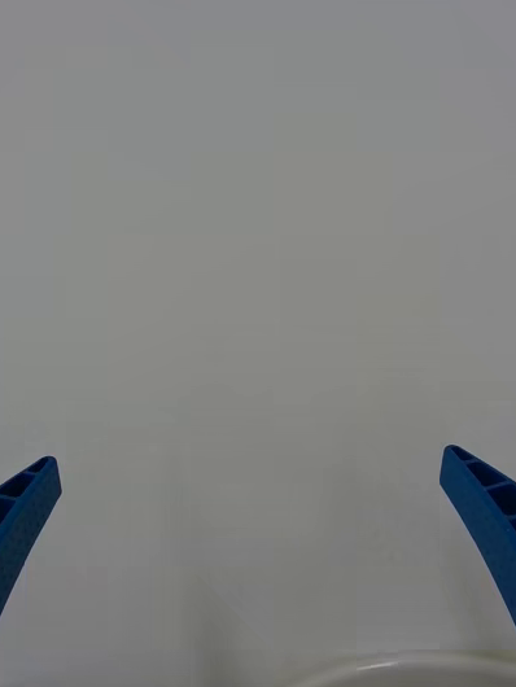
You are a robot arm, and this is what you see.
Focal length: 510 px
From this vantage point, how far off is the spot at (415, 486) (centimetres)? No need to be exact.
It's 21 centimetres away.
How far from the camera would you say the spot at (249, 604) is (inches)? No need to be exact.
I'd say 9 inches.
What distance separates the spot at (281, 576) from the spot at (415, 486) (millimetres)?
Just about 67 millimetres.
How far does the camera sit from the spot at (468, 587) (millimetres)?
That's 208 millimetres.
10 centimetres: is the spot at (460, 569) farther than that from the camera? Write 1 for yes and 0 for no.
1
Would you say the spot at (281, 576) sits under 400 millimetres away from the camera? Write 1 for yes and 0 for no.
1
